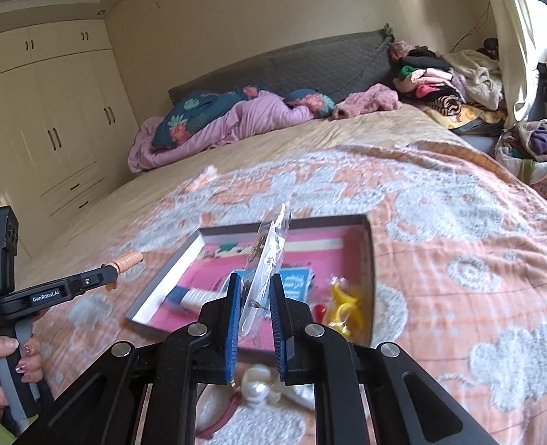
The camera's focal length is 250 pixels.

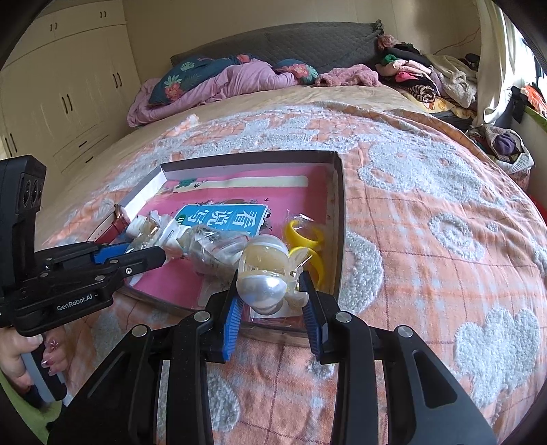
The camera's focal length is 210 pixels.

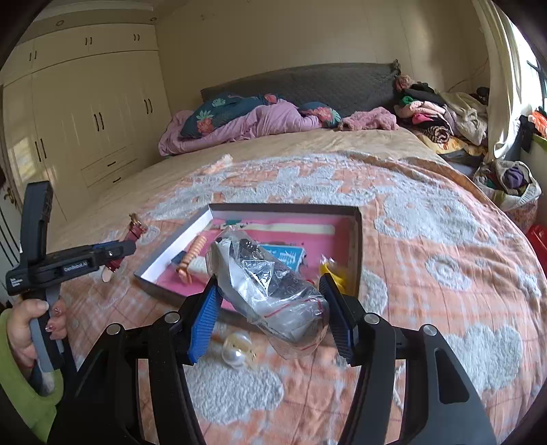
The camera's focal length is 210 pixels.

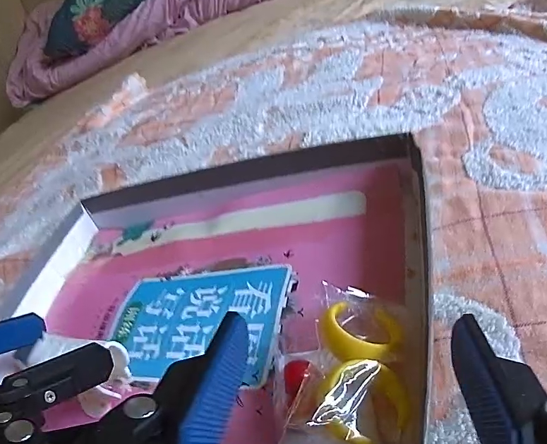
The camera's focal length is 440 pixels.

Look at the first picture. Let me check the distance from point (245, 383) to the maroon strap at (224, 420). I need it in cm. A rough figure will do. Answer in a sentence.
distance from point (245, 383) to the maroon strap at (224, 420) is roughly 5 centimeters

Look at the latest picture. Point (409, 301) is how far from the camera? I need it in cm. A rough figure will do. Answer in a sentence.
Point (409, 301) lies at roughly 21 centimeters from the camera.

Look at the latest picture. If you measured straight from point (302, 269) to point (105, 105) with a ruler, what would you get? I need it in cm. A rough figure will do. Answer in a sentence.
The segment joining point (302, 269) and point (105, 105) has a length of 63 centimeters.

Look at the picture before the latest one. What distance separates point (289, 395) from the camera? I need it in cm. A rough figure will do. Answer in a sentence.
The depth of point (289, 395) is 15 centimeters.

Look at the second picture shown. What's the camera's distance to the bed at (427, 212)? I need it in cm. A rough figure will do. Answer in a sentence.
The distance between the camera and the bed at (427, 212) comes out to 19 centimeters.

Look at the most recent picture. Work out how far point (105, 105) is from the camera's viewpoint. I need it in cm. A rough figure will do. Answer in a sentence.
In camera coordinates, point (105, 105) has a depth of 74 centimeters.

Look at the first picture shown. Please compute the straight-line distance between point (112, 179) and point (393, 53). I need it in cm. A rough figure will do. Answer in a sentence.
The estimated distance from point (393, 53) to point (112, 179) is 291 centimeters.

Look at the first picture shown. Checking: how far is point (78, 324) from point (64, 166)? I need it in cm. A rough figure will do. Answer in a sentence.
In the real scene, point (78, 324) and point (64, 166) are separated by 219 centimeters, point to point.

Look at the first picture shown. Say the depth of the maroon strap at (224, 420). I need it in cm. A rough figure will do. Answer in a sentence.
The camera is separated from the maroon strap at (224, 420) by 18 centimeters.

